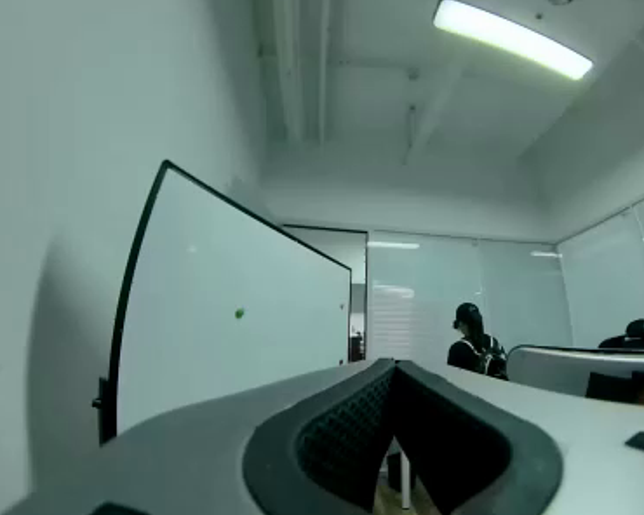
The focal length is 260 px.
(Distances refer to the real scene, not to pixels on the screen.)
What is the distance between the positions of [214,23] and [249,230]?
1324 millimetres

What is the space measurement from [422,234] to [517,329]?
1564 millimetres

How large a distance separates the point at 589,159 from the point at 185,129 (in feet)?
12.46

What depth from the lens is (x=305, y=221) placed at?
2.76 metres

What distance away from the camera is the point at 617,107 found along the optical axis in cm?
133.9

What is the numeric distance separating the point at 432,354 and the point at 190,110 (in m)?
2.74

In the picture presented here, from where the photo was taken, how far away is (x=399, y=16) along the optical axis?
1.52 meters

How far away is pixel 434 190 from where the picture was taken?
280.5 centimetres

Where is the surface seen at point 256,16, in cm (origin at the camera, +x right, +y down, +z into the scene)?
(-62.7, -184.4, 162.4)

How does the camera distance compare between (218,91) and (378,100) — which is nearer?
(218,91)

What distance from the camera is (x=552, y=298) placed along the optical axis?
7.897 ft

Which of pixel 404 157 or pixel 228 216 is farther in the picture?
pixel 404 157

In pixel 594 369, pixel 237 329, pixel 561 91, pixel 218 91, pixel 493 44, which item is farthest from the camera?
pixel 561 91

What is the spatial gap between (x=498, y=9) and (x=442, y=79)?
78.5cm

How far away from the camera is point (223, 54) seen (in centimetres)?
144.7

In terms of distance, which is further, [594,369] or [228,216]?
[228,216]

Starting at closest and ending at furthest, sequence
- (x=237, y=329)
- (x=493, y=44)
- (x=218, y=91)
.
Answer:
(x=237, y=329)
(x=493, y=44)
(x=218, y=91)

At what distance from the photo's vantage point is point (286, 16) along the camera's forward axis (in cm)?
140.3

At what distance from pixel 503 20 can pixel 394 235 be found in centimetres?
214.1

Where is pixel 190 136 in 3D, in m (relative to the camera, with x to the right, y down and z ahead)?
(-0.762, -0.651, 1.377)

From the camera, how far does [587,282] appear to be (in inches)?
81.06

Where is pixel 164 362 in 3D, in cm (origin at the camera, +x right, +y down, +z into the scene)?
(-41.3, 27.0, 64.9)

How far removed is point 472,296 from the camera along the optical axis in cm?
249.6
